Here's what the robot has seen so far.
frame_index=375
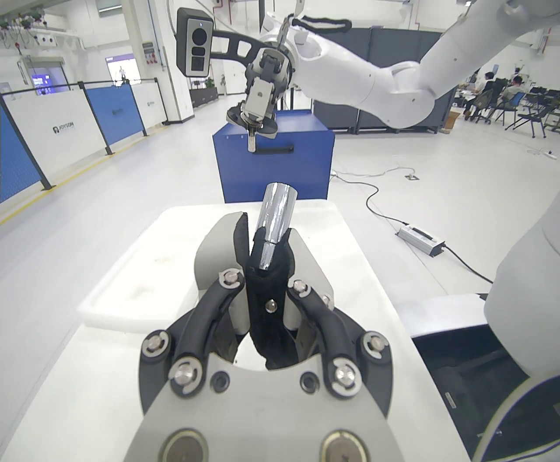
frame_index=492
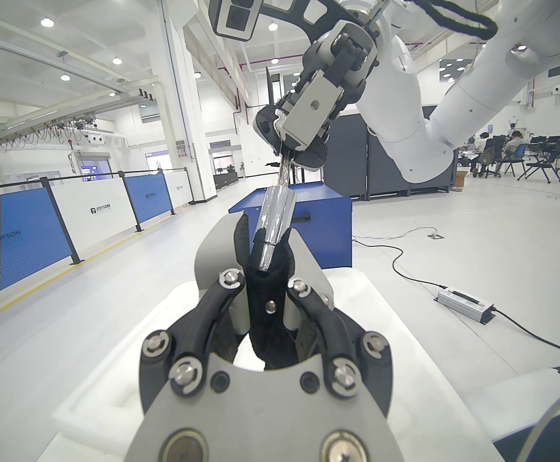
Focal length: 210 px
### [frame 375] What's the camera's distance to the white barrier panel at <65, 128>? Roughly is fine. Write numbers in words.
Two hundred eighty-five centimetres.

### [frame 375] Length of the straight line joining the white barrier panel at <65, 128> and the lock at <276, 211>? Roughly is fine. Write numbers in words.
Four hundred thirty-two centimetres.

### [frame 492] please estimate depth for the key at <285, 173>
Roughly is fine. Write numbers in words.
Fourteen centimetres.

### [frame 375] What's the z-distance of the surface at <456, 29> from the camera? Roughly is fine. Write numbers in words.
Thirty centimetres.

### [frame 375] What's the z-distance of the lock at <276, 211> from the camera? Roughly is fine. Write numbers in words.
Thirteen centimetres.

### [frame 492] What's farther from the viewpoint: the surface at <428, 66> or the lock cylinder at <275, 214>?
The surface at <428, 66>.

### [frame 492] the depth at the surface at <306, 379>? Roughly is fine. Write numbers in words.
Six centimetres.

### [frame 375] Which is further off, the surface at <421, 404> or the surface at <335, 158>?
The surface at <335, 158>.

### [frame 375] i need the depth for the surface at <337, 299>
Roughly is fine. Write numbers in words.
Forty centimetres.

